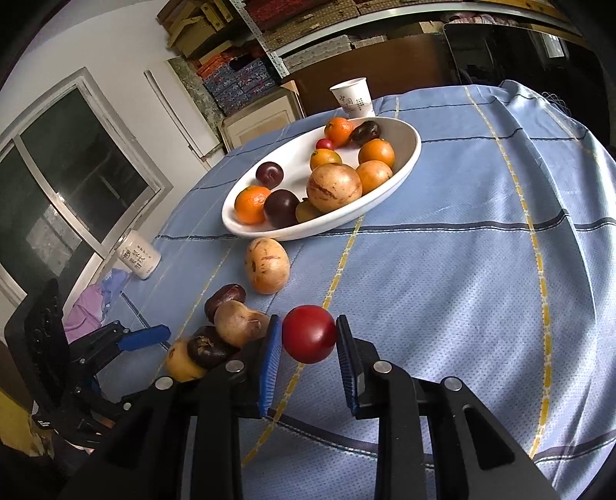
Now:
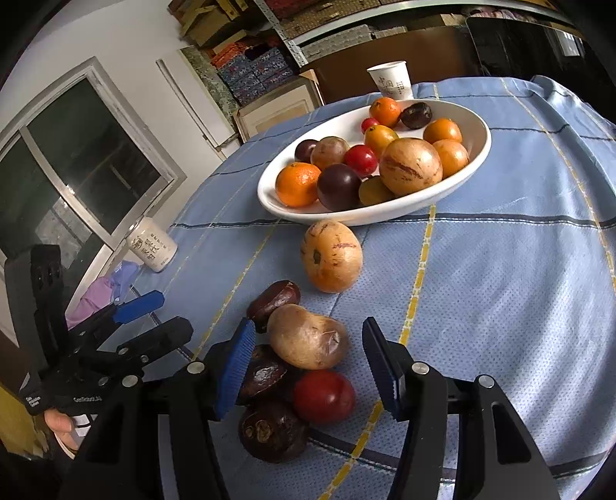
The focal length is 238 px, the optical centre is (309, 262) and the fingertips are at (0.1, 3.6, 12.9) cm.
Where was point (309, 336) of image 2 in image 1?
[238, 322]
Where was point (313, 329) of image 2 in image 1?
[241, 317]
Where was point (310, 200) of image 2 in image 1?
[260, 218]
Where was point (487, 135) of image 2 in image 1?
[415, 152]
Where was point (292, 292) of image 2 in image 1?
[236, 292]
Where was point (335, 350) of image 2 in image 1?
[257, 335]
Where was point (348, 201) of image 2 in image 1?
[288, 219]
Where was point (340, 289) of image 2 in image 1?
[272, 291]
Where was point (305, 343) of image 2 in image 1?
[235, 327]
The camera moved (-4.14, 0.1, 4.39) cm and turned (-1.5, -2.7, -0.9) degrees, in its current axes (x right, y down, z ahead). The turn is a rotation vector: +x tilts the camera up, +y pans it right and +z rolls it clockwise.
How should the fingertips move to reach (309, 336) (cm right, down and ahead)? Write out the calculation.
In image 1: (238, 322)
Lens distortion: too large to triangulate
Depth by eye ≈ 11.1 cm
Right of the camera = (x − centre x) × depth ÷ focal length = (309 − 309) × 11.1 ÷ 238 = 0.0 cm
Down from the camera = (y − centre y) × depth ÷ focal length = (336 − 262) × 11.1 ÷ 238 = 3.5 cm
Offset = (right, down, depth) − fingertips = (0.0, 3.5, 11.1) − (0.1, 3.6, 12.9) = (-0.1, -0.1, -1.8) cm
Between the fingers? yes
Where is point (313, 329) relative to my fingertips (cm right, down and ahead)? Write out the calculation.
In image 1: (241, 317)
Lens distortion: too large to triangulate
Depth by eye ≈ 11.3 cm
Right of the camera = (x − centre x) × depth ÷ focal length = (313 − 309) × 11.3 ÷ 238 = 0.2 cm
Down from the camera = (y − centre y) × depth ÷ focal length = (329 − 262) × 11.3 ÷ 238 = 3.2 cm
Offset = (right, down, depth) − fingertips = (0.2, 3.2, 11.3) − (0.1, 3.6, 12.9) = (0.1, -0.4, -1.6) cm
Between the fingers? yes
